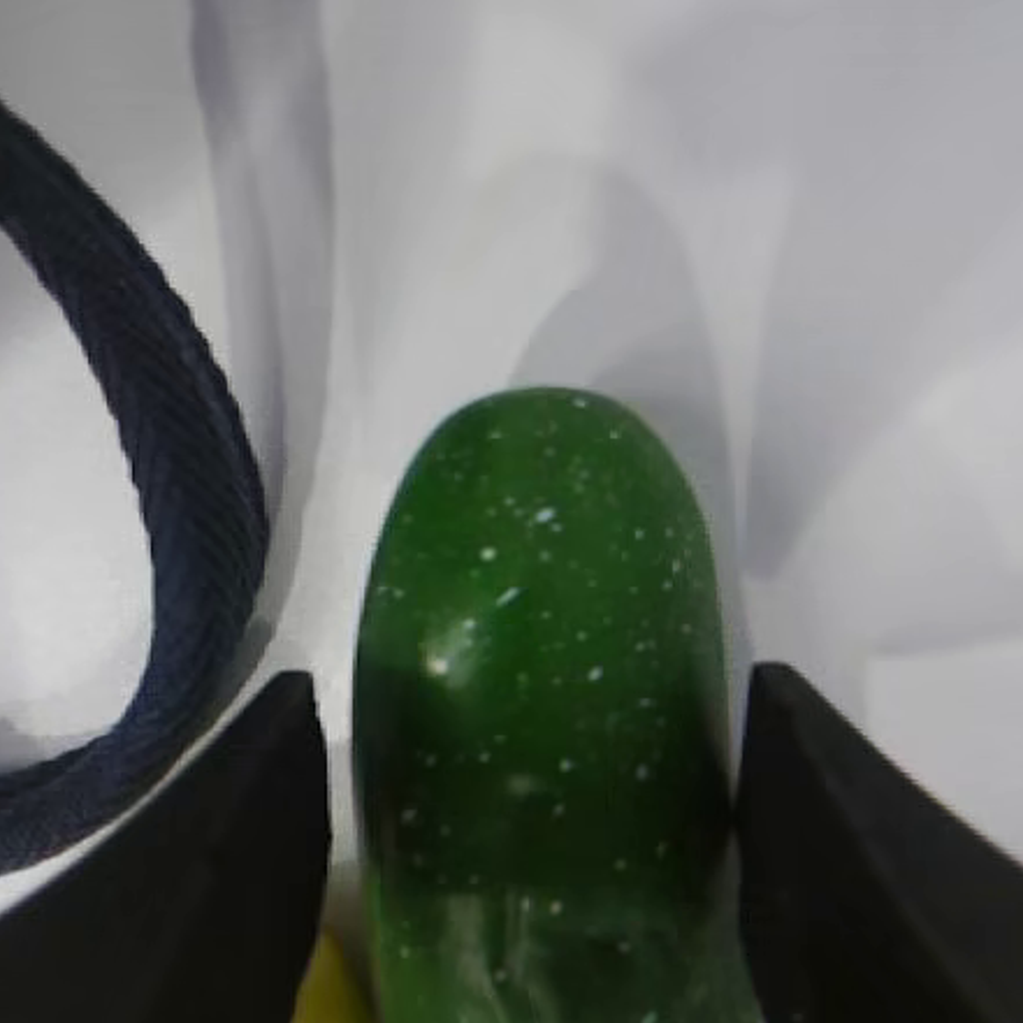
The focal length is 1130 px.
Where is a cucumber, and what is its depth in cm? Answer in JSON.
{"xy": [541, 724], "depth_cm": 10.9}
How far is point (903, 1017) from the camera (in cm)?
7.5
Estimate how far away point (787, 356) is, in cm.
14.2
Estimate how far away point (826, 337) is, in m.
0.141
